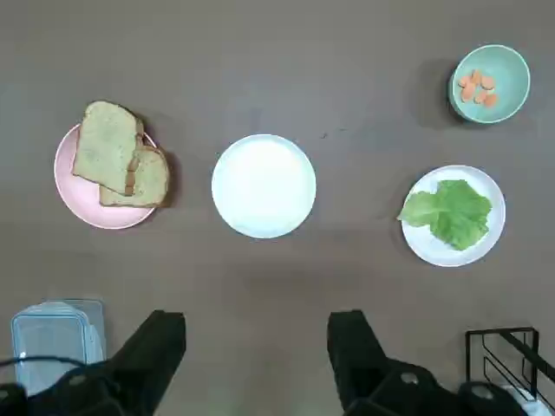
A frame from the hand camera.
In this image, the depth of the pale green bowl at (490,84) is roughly 0.572 m.
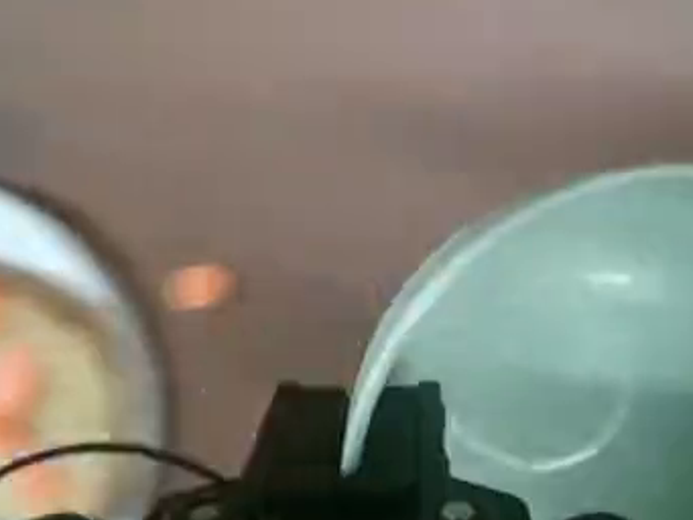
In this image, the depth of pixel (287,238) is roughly 0.296 m.
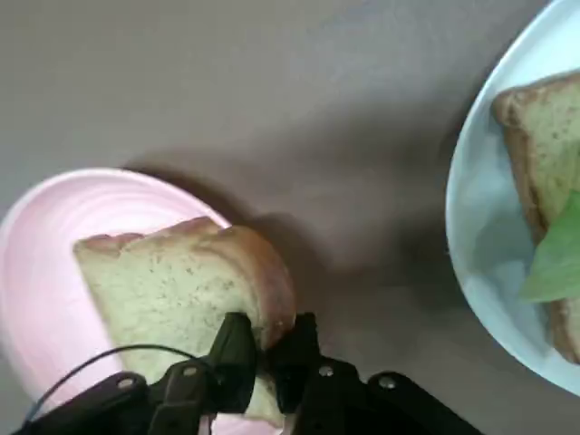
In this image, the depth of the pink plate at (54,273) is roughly 0.225 m.
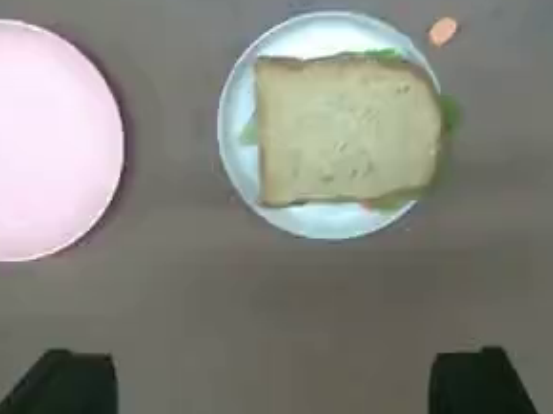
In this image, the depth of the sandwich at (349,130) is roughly 0.552 m.
